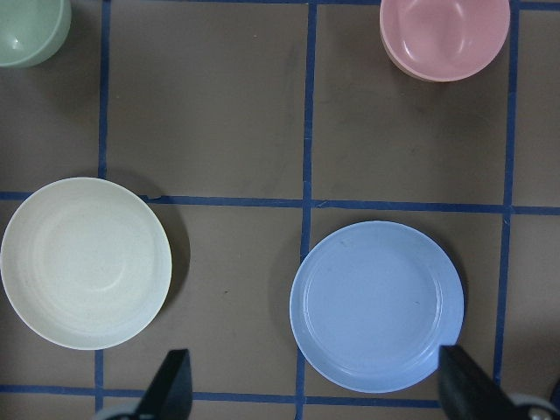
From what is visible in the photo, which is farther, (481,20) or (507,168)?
(507,168)

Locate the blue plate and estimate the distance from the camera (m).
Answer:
(377, 307), 0.491 m

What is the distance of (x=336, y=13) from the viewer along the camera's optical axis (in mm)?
479

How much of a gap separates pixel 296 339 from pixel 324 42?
351mm

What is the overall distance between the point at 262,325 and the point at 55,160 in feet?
1.052

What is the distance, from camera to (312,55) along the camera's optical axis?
0.482m

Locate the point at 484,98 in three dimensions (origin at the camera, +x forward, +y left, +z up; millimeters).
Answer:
(481, -240, 132)

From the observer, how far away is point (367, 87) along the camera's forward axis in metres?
0.483

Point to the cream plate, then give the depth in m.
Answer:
(85,262), 0.491 m

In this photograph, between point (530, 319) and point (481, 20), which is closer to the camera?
point (481, 20)

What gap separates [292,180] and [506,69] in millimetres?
284

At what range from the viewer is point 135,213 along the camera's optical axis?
479mm

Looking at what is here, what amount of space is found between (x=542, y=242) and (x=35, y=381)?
64.4 cm

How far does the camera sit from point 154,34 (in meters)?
0.484

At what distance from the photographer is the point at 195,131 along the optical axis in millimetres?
488

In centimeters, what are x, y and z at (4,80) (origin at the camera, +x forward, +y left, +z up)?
(48.9, 33.5, 15.6)

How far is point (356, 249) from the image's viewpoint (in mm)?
484

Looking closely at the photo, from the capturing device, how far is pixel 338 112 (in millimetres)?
484
